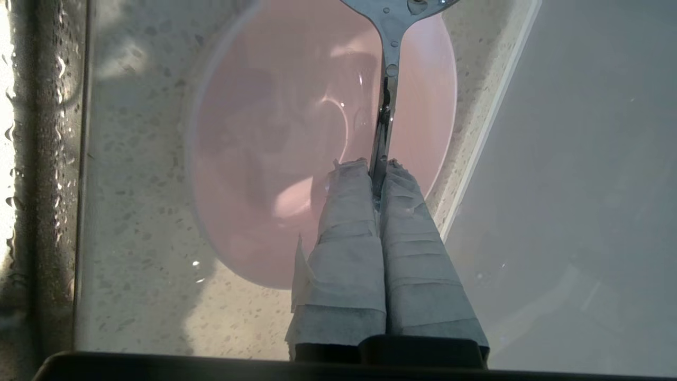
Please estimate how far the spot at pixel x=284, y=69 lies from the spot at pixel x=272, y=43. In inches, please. roughly 0.5 inches
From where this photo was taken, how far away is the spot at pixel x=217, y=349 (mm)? roughly 195 millimeters
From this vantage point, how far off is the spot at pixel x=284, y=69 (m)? roughly 0.151 meters
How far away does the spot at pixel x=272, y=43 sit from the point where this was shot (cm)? roughly 14.2 centimeters
